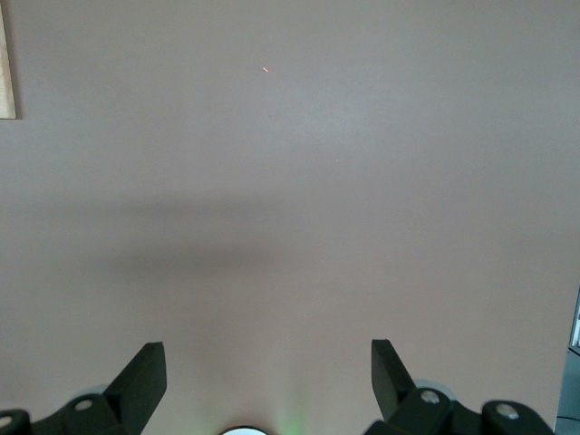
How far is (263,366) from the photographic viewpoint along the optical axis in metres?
0.688

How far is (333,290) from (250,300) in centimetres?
15.7

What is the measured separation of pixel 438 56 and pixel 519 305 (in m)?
0.505

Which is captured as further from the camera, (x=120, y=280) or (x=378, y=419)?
(x=378, y=419)

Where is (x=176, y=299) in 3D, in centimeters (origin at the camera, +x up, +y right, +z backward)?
(-15.0, -21.6, -65.1)

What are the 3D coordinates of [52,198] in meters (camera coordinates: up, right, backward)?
(0.036, -0.417, -0.603)

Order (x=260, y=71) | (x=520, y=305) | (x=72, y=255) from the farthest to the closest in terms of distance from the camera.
1. (x=520, y=305)
2. (x=72, y=255)
3. (x=260, y=71)

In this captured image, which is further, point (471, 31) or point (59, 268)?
point (59, 268)

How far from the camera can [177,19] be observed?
561 millimetres

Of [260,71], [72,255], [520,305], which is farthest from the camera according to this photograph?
[520,305]

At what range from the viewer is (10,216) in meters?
0.605

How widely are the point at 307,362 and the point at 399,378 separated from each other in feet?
2.037

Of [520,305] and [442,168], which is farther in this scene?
[520,305]

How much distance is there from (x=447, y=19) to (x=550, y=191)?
368 millimetres

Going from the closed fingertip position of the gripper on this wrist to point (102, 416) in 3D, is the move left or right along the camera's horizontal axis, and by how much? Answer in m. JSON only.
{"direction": "left", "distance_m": 0.043}

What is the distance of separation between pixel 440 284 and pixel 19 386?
2.731ft

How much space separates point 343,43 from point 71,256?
0.605 m

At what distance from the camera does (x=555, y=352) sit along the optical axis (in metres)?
0.719

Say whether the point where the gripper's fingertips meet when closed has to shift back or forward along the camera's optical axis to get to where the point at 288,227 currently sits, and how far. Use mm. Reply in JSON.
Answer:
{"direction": "forward", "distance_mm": 473}

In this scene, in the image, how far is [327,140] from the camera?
61.1 cm

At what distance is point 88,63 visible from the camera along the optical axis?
0.566m

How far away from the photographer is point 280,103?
595 millimetres

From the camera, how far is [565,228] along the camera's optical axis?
0.667 metres

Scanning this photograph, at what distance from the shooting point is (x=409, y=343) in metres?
0.696

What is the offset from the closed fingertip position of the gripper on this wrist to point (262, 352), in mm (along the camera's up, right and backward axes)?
(-202, -47, -518)

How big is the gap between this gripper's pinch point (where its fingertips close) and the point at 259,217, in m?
0.474

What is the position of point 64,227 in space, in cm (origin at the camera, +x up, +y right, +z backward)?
(-1.6, -40.2, -61.4)
